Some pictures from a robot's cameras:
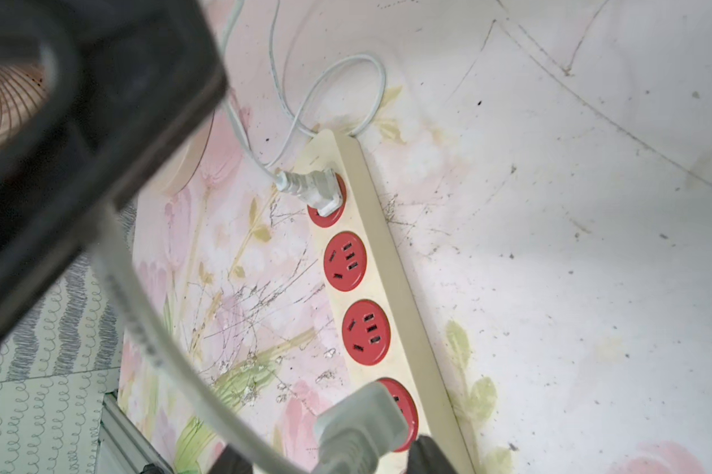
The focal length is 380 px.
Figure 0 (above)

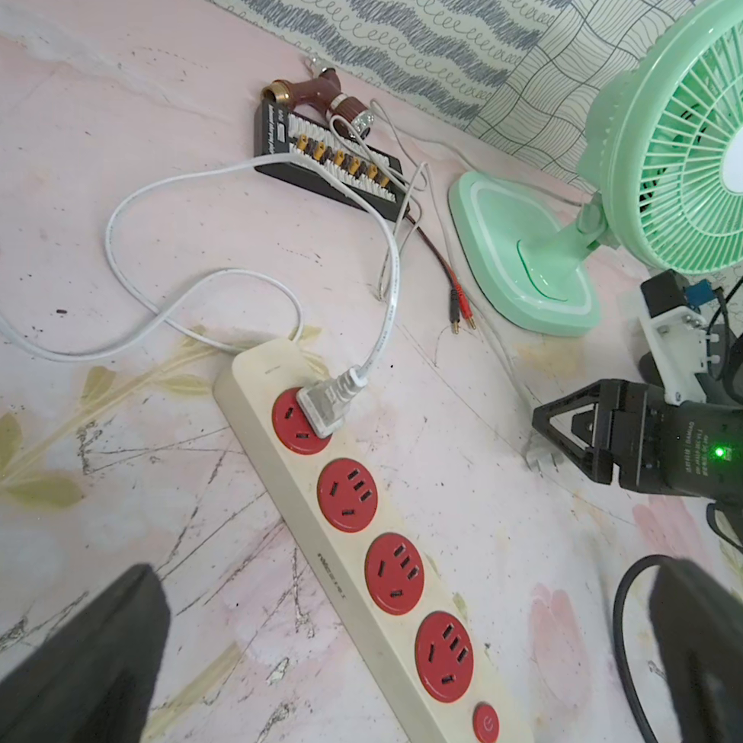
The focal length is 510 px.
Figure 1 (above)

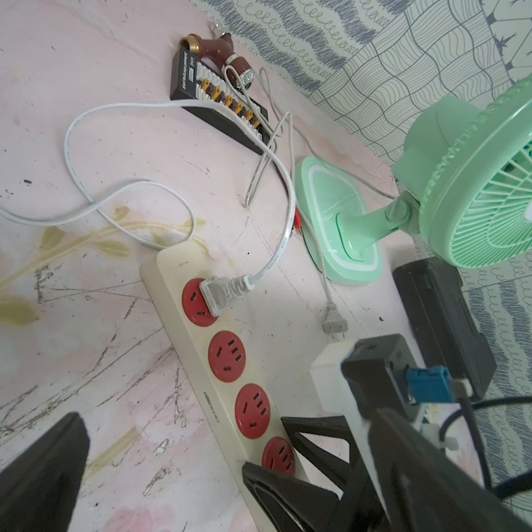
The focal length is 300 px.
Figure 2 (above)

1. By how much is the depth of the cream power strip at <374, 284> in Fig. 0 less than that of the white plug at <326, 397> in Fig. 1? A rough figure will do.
4 cm
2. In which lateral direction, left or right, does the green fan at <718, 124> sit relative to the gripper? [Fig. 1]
right
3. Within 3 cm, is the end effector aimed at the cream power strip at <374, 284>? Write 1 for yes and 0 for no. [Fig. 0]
0
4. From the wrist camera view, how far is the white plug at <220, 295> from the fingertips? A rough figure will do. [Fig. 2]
approx. 14 cm
